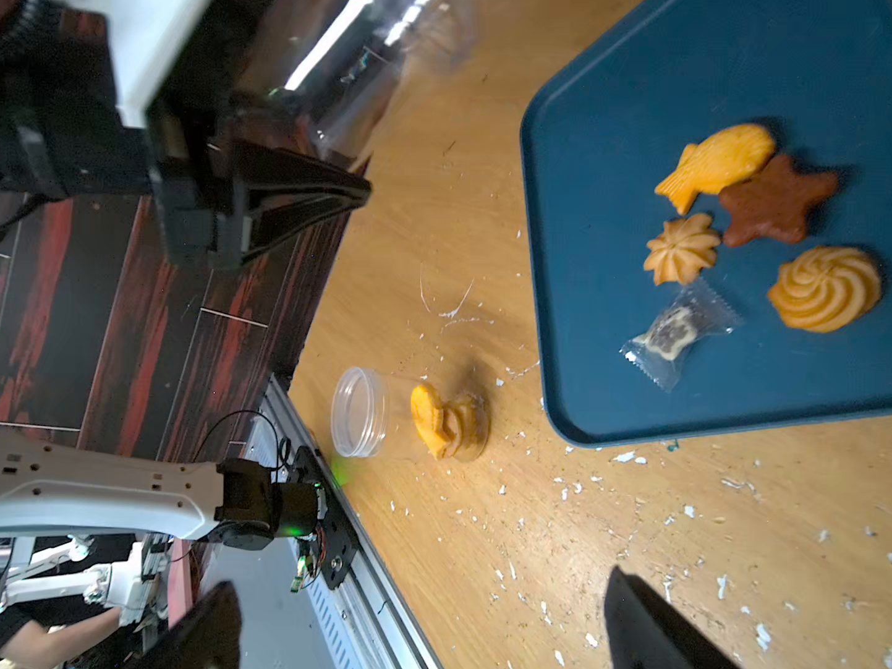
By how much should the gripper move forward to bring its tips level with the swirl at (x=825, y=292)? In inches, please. 5.4 in
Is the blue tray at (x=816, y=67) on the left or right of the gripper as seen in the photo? right
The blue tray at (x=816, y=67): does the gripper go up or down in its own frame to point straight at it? up
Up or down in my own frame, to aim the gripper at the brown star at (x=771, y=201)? up
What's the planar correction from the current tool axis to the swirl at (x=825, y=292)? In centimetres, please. 20.0 cm right, 2.6 cm up
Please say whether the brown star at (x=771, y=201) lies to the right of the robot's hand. yes
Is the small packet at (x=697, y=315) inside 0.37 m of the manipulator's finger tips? yes
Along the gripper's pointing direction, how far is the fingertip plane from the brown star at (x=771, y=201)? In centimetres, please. 17.8 cm
